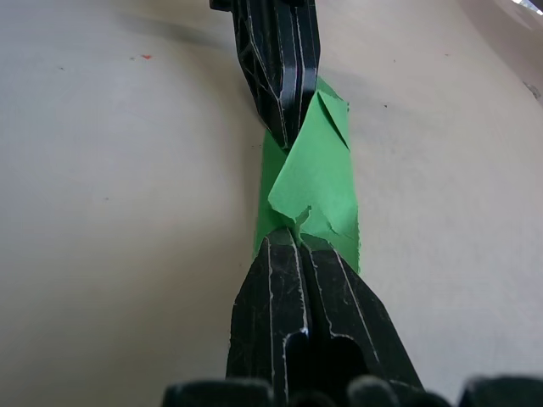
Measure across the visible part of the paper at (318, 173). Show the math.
True span ≈ 3.5 cm
Edge pixels: (262, 168), (352, 176)
Span in the image = sqrt((352 - 262)^2 + (176 - 168)^2) = 90 px
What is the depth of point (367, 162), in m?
0.149
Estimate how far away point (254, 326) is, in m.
0.060
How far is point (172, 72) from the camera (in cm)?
14.4
